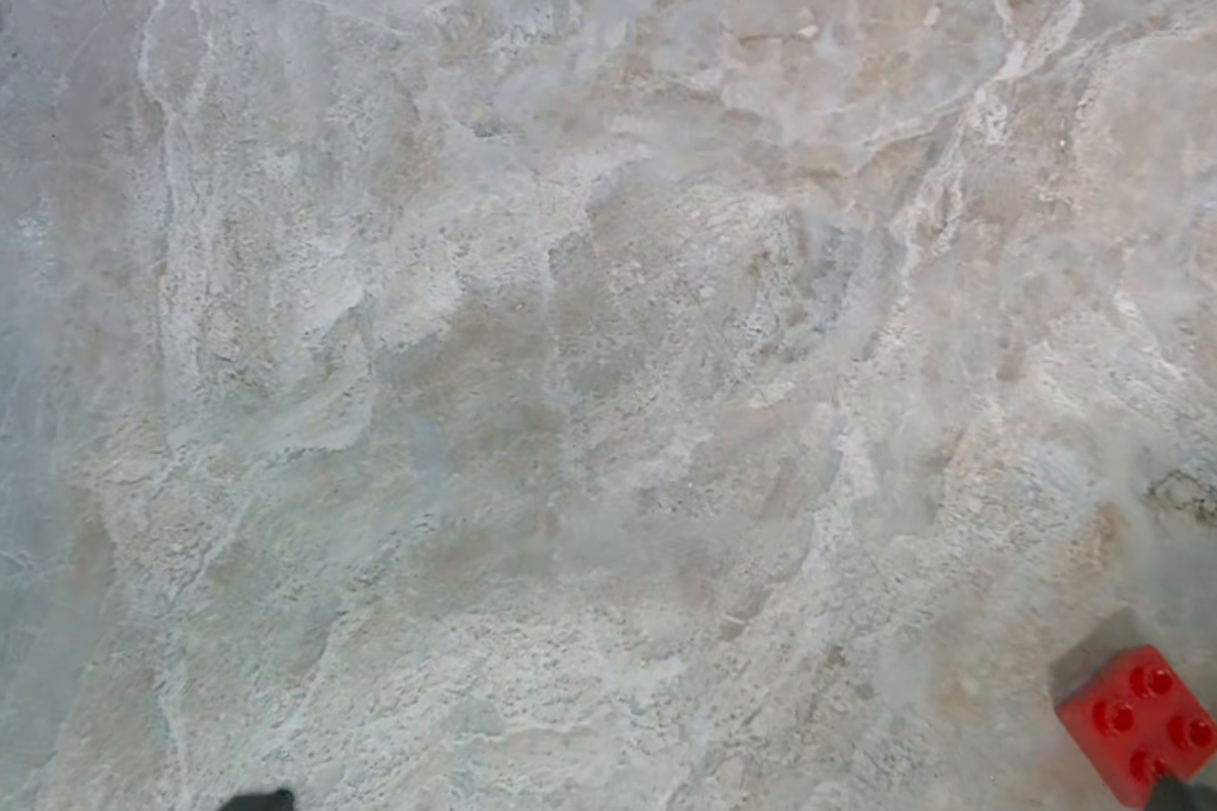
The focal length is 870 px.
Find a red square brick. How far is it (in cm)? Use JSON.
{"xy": [1138, 727], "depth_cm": 26.2}
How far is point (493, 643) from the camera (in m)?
0.286
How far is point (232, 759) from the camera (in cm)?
27.4
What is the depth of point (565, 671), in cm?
28.3
